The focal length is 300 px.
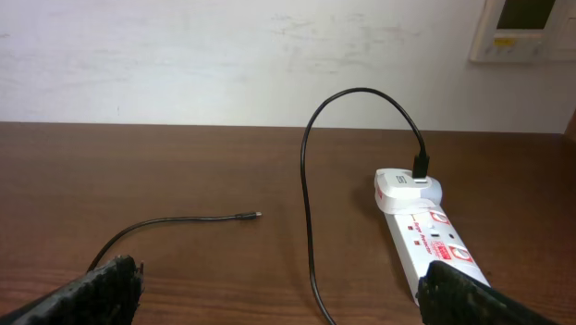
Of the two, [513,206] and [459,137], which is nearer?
[513,206]

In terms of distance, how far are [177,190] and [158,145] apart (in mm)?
158

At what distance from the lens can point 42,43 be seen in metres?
0.547

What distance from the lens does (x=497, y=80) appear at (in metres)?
0.580

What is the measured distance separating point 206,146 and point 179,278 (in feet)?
0.945

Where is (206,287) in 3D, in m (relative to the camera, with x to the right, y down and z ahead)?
(-0.078, 0.120, 0.286)

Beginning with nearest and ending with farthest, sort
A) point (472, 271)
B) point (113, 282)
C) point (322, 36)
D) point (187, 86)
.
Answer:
1. point (113, 282)
2. point (472, 271)
3. point (322, 36)
4. point (187, 86)

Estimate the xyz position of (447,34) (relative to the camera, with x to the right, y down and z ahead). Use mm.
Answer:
(287, -229, 539)

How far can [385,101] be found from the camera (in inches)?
23.67

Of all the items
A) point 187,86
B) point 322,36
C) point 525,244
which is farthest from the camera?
point 187,86

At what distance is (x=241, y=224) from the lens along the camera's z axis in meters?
0.365

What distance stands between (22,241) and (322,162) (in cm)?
40.6

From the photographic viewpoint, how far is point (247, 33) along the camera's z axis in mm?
539

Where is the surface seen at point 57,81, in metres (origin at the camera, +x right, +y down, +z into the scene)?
(-0.456, -0.159, 0.582)

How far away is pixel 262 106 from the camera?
0.607 meters

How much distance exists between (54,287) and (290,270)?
0.229 m

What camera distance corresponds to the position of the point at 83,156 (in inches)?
19.78

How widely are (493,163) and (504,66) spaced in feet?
0.650

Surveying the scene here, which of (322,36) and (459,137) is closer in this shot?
(322,36)

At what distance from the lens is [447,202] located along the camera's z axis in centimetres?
41.5

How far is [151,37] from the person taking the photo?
54.2 centimetres

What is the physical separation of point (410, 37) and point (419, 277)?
43.8cm

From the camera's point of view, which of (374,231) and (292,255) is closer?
(292,255)
